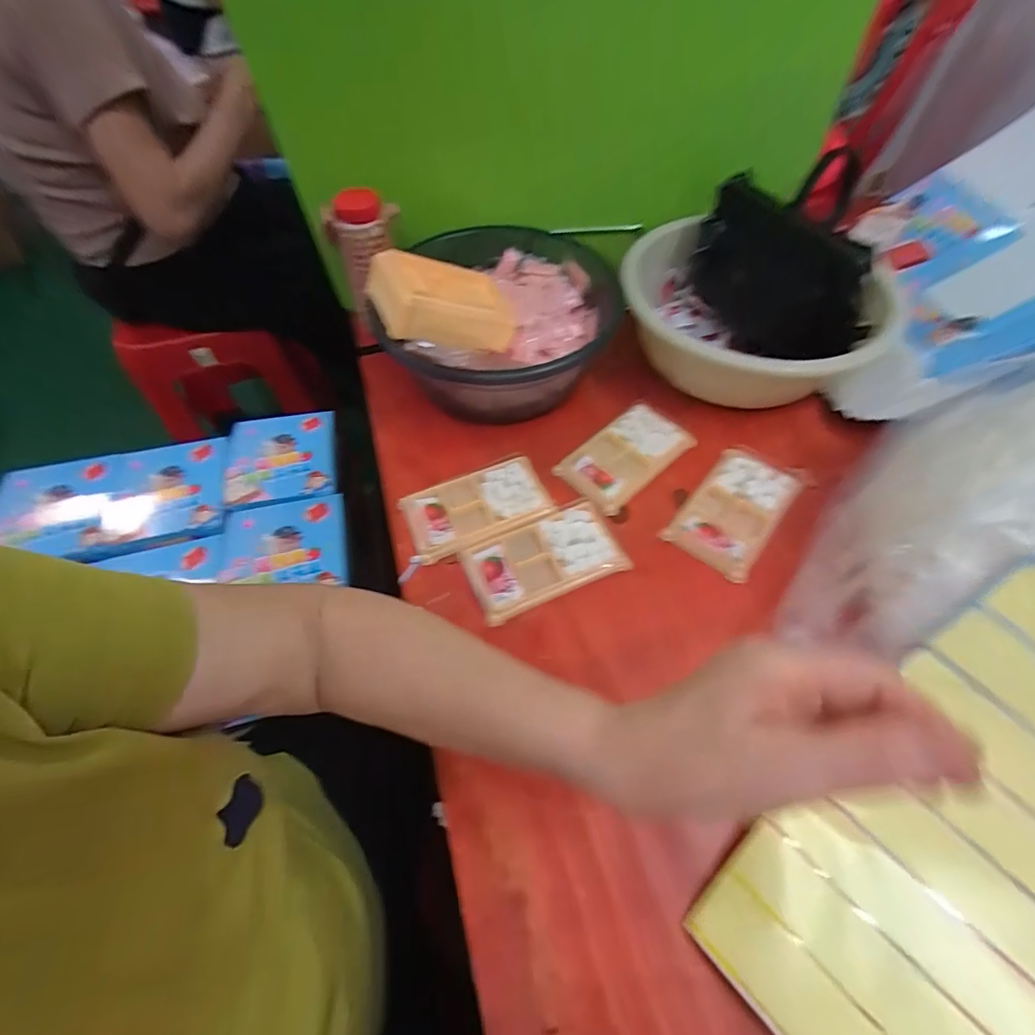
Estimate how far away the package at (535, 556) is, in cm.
44.0
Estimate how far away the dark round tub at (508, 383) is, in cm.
54.2
